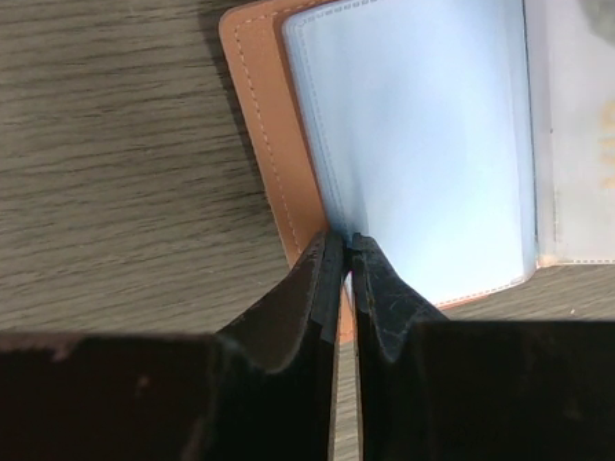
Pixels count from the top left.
1. Before grasping the wallet, should you move the gripper right? Write 1 for yes and 0 for no.
1
2. Tell me the along-axis distance from the gripper's tips to the tan leather.
Approx. 0.9 in
3. Does the direction the gripper faces take it within 1.1 in of the tan leather? Write 1 for yes and 0 for no.
0
4. In the approach direction, what's the distance between the fingertips and the wallet?
Approx. 0.9 in
